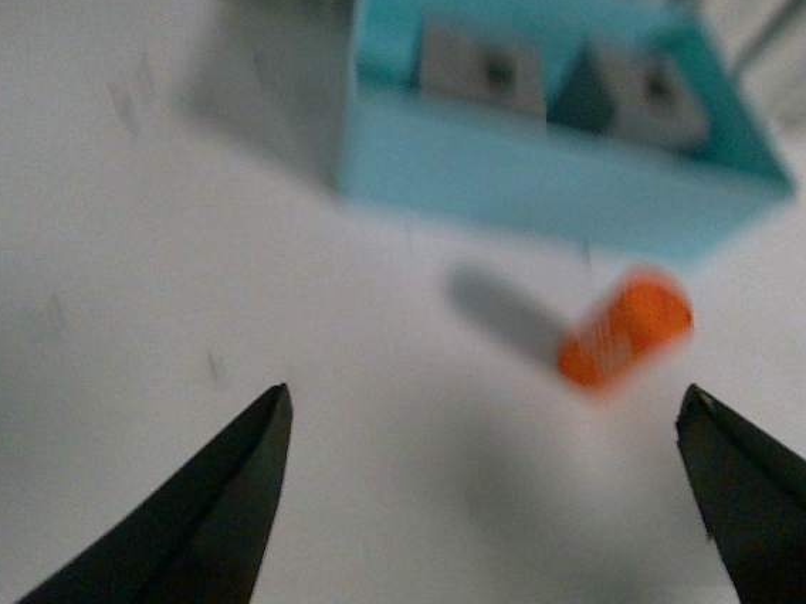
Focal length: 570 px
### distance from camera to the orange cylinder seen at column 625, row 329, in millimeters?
325 millimeters.

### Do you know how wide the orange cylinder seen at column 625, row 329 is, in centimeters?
4.1 centimeters.

